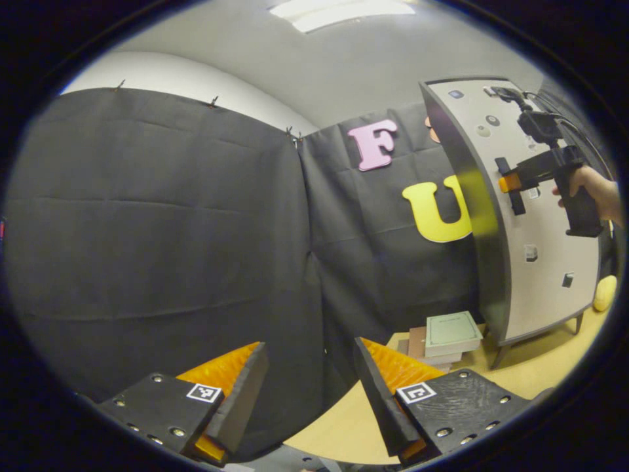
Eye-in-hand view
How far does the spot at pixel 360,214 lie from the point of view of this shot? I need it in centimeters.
105.8 cm
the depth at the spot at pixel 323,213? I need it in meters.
1.142 m
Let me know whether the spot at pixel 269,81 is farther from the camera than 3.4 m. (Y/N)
N
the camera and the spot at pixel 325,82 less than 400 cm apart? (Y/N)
Y
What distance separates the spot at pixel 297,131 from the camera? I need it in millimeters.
1364 mm
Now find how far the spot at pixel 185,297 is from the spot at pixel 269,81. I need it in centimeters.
237.9 cm
